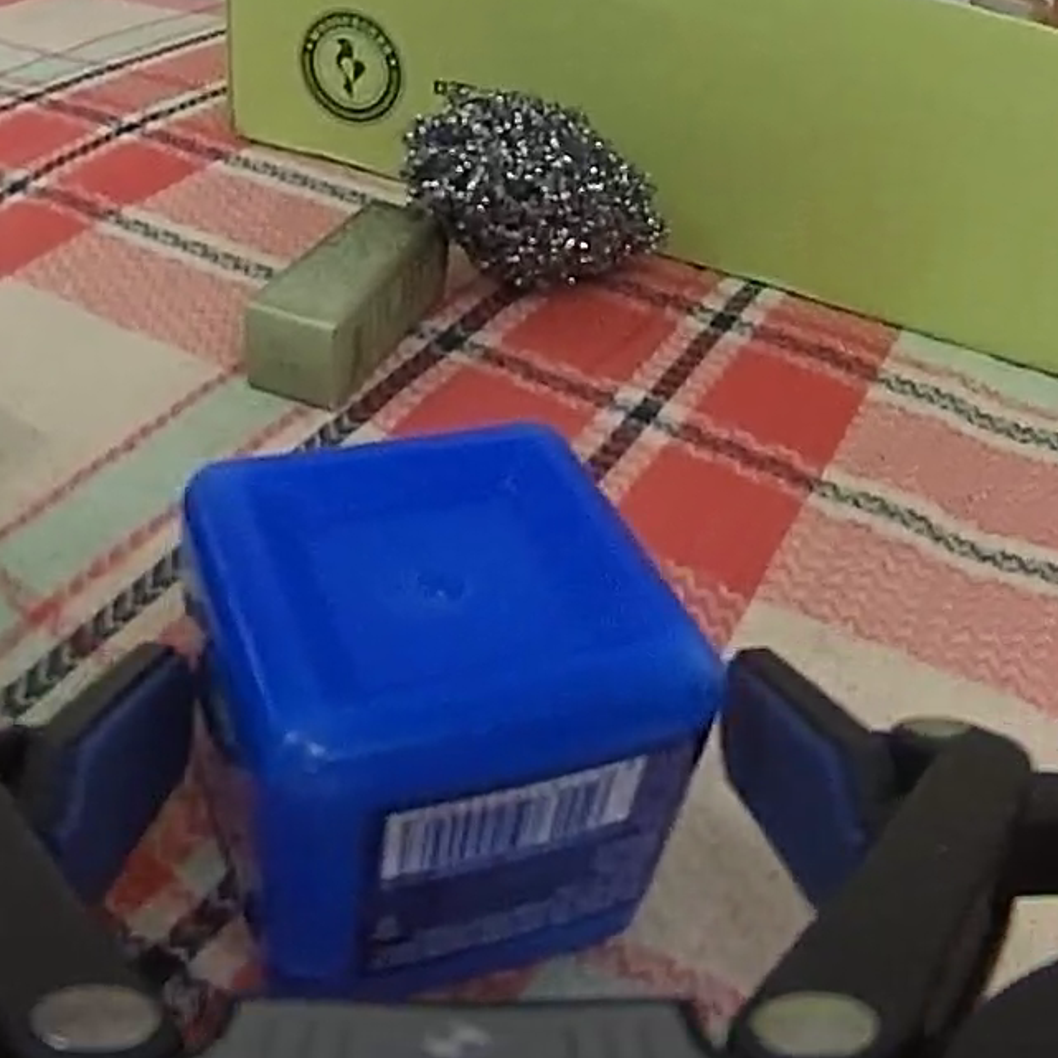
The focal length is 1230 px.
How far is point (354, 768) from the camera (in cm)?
10.6
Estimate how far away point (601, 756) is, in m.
0.12
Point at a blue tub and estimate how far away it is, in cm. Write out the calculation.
Position in the image: (451, 687)
Endpoints: (219, 744), (721, 661)
Apparent size = √((721 - 219)² + (744 - 661)²) = 509 px
Real size ≈ 5.0 cm
Depth = focal length · real size / apparent size = 1230 · 5.0 / 509 = 12.1 cm
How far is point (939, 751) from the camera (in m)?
0.09
